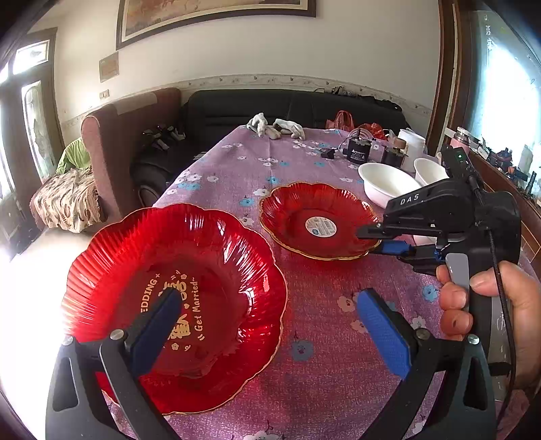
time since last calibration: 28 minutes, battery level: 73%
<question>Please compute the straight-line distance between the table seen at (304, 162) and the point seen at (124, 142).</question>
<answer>1.134 m</answer>
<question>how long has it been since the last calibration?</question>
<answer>it's been 28 minutes since the last calibration.</answer>
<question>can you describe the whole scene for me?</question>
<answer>it's a room with a table covered in a purple patterned cloth, with red dishes and white bowls on it. a hand holds a black power tool on the right, and black gripper fingers reach in from the bottom. behind the table there's a dark sofa against a pale wall with a framed picture.</answer>
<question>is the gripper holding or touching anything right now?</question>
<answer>no, the black gripper fingers at the bottom look open with nothing between them.</answer>
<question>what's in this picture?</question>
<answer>a table with a patterned purple cloth holds two shiny red dishes and some white bowls, with a dark sofa behind it and a hand gripping a black power tool on the right.</answer>
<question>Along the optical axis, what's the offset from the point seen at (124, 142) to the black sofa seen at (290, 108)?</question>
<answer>0.388 m</answer>
